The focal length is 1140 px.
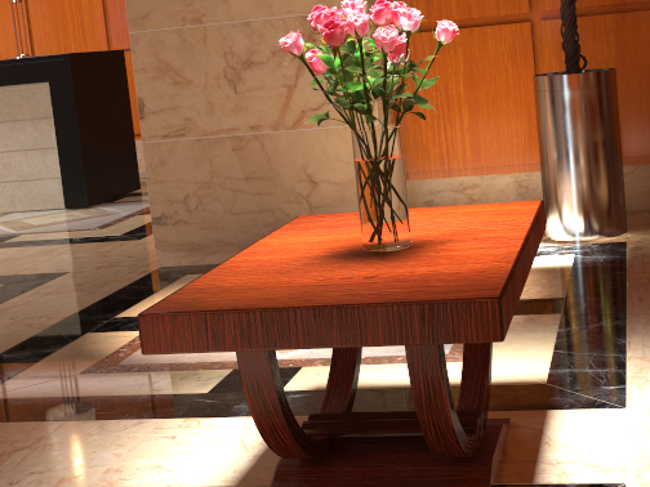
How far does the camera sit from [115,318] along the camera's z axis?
187 inches

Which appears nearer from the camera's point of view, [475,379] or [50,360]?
[475,379]

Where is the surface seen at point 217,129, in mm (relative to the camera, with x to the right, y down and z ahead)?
(-577, -614, 6141)

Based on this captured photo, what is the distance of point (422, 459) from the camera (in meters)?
2.70

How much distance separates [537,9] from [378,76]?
3.59 m

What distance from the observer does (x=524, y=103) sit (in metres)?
6.01

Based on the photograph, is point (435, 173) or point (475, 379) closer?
point (475, 379)

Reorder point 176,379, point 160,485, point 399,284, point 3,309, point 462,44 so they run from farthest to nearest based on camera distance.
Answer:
point 462,44
point 3,309
point 176,379
point 160,485
point 399,284

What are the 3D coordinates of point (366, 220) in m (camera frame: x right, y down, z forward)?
(0.10, -0.05, 2.67)

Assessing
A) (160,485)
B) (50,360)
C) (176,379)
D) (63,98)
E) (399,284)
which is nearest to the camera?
(399,284)

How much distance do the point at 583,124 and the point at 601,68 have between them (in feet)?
1.38

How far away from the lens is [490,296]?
212cm

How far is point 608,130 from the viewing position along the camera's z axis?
5256 mm

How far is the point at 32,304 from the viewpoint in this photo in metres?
5.22

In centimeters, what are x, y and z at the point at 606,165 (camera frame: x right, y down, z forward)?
(132, -36, 527)

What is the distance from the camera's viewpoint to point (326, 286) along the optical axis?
7.75 feet

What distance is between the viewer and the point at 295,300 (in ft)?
7.42

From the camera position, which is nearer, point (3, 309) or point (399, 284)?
point (399, 284)

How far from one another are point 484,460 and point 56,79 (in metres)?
6.40

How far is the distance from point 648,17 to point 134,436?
3.74 meters

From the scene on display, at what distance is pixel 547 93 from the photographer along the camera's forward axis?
5.28 metres

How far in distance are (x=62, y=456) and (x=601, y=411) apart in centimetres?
144

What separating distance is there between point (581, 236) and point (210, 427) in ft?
8.63
